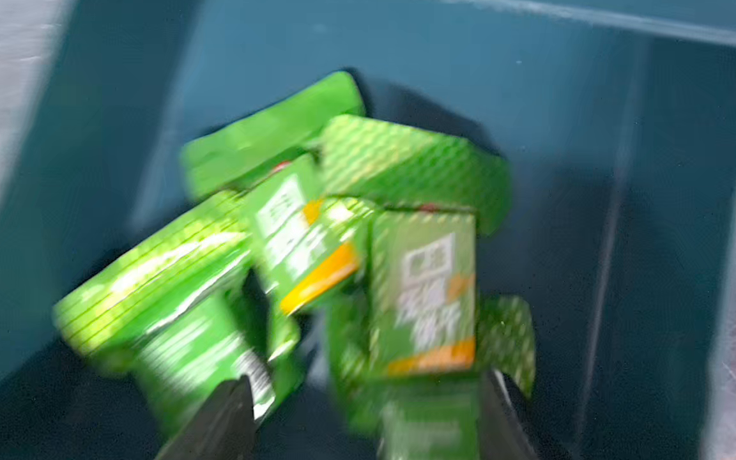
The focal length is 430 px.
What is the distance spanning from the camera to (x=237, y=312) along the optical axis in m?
0.152

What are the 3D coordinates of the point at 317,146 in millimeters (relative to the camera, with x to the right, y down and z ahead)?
(-19, -30, 159)

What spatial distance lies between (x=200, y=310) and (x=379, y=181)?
2.91 inches

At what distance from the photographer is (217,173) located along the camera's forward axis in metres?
0.161

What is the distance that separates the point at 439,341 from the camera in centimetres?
13.5

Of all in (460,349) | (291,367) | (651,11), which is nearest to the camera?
(651,11)

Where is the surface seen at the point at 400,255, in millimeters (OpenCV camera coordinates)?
(10, 6, 134)

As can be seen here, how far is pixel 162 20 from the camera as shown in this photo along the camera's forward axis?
0.165 m

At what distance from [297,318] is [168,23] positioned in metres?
0.124

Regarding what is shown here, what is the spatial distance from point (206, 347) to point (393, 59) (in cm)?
12.0

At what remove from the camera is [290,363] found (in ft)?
0.512

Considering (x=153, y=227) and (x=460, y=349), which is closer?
(x=460, y=349)

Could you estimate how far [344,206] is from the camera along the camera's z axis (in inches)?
5.66

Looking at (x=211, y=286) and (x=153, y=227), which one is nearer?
(x=211, y=286)

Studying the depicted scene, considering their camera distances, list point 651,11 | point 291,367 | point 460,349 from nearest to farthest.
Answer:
point 651,11
point 460,349
point 291,367

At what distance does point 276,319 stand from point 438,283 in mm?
56

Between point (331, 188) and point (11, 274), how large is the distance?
107 millimetres

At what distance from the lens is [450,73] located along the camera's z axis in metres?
0.163

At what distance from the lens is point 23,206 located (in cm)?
13.8

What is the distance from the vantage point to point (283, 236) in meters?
0.147

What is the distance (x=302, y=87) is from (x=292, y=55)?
15 mm

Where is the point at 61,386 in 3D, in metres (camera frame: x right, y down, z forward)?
(-0.116, 0.054, 0.168)

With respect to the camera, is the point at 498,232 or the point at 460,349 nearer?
the point at 460,349
